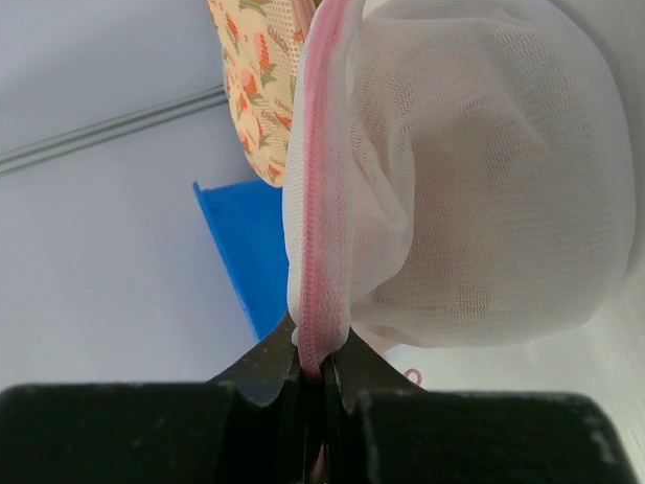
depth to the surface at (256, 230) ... 59.9 cm.
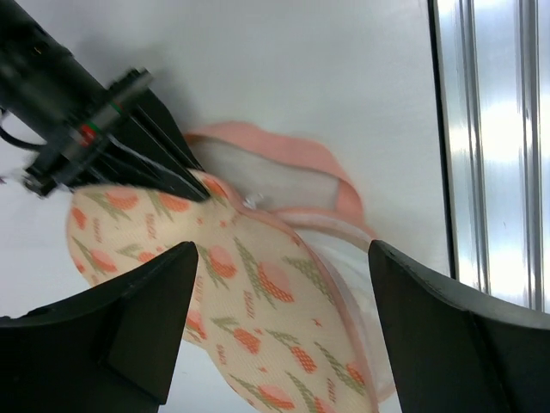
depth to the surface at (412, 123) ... 22.3 cm.
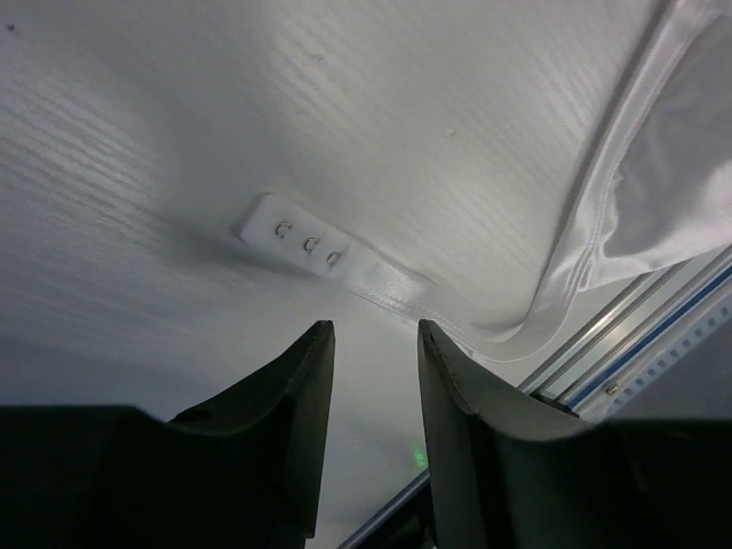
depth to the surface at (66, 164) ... 11.0 cm.
